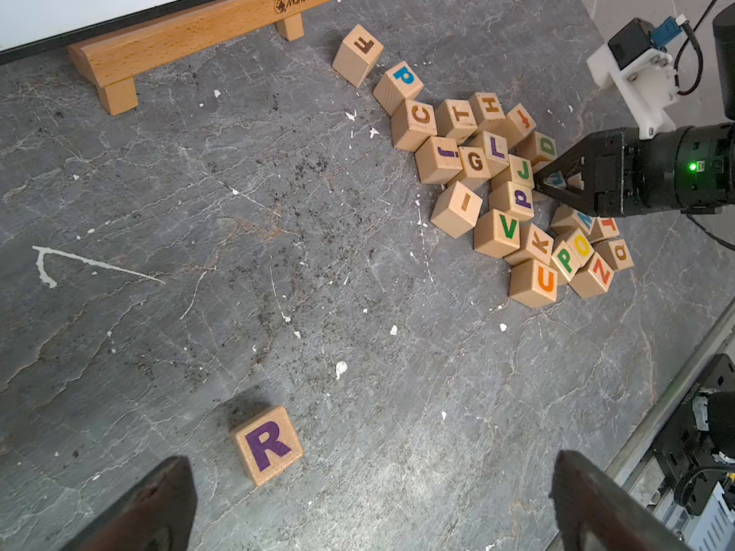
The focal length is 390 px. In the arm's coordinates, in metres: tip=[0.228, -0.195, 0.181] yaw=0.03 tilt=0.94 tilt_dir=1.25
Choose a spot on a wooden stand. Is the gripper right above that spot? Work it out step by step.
Wooden stand: pixel (141, 48)
Where the gripper would land: (267, 455)
Error right in the picture ≈ -0.099 m
Error up in the picture ≈ 0.204 m
Picture right, in the arm's axes = (cos(yaw), sin(yaw)) = (cos(0.03), sin(0.03)) = (1.000, 0.030)
Picture up, in the arm's axes = (-sin(yaw), cos(yaw)) = (-0.030, 1.000)
Move = error right · picture right + error up · picture up = -0.099 · (1.000, 0.030) + 0.204 · (-0.030, 1.000) = (-0.105, 0.201) m
Target = tip + move = (0.228, -0.195) + (-0.105, 0.201) = (0.123, 0.006) m
Length of the move = √((-0.105)² + 0.201²) = 0.227 m
Lined up (within 0.02 m)? 0.227 ≥ 0.02, so no
